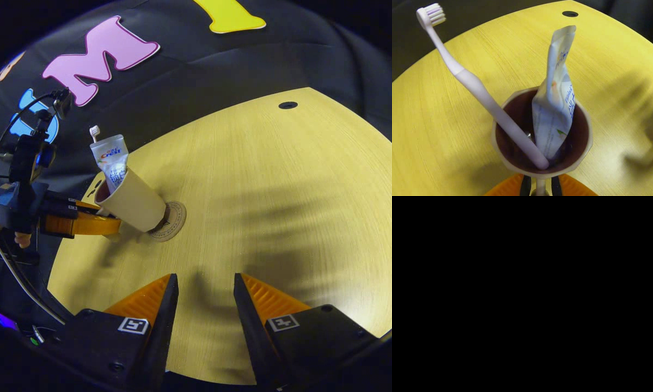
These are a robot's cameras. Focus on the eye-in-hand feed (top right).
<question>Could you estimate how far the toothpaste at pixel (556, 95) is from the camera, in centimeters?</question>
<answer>9.1 cm</answer>
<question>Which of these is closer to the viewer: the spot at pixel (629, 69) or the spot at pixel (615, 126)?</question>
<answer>the spot at pixel (615, 126)</answer>
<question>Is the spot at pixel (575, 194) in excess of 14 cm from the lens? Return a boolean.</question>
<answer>false</answer>
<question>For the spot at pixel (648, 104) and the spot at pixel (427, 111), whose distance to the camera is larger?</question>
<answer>the spot at pixel (427, 111)</answer>
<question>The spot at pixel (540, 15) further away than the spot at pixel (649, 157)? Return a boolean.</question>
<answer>true</answer>
